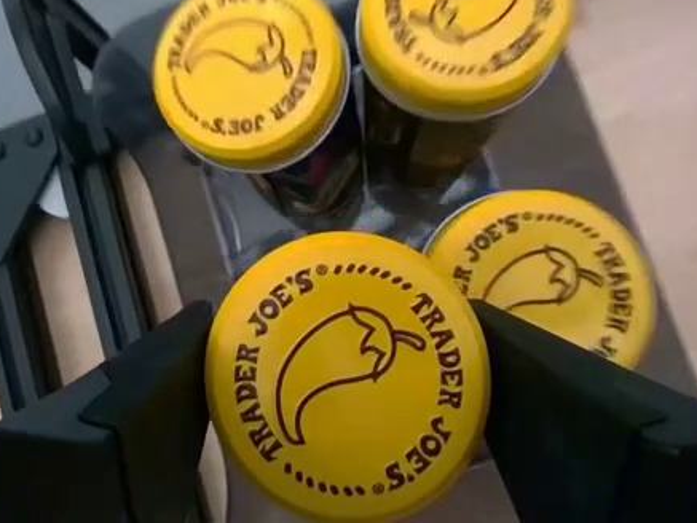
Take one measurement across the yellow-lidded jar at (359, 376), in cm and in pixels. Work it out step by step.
Real size ≈ 4.6 cm
Edge pixels: (206, 376), (487, 376)
Size in the image = 487 - 206 = 281 px
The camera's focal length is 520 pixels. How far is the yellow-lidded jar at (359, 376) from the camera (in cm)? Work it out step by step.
Depth = focal length × real size / size in the image = 520 × 4.6 / 281 = 8.5 cm
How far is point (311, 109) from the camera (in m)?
0.114
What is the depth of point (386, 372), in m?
0.083
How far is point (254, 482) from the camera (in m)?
0.082
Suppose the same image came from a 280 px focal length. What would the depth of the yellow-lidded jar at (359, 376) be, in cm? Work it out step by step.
Depth = focal length × real size / size in the image = 280 × 4.6 / 281 = 4.6 cm
